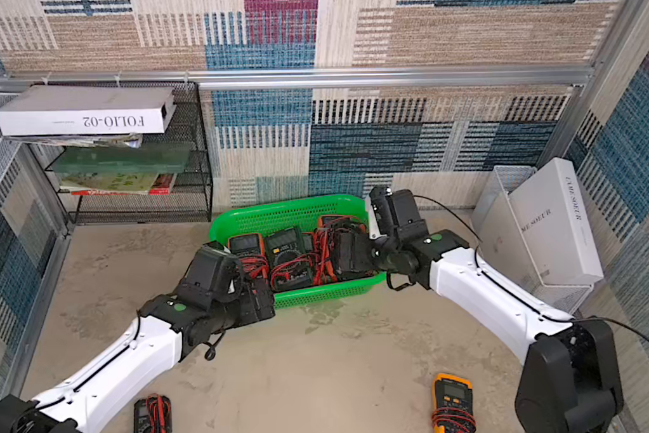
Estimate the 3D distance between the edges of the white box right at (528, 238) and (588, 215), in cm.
11.3
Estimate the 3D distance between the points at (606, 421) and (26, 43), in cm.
108.3
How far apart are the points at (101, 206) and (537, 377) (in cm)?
104.6
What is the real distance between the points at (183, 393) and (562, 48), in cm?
100.1
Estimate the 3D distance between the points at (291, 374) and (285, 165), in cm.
50.1
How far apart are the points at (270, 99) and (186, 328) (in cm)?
61.0
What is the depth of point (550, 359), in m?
0.489
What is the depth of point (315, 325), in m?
1.032
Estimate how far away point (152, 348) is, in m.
0.556
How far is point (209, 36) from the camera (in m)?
0.906
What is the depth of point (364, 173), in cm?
118.7
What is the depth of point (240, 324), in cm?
77.9
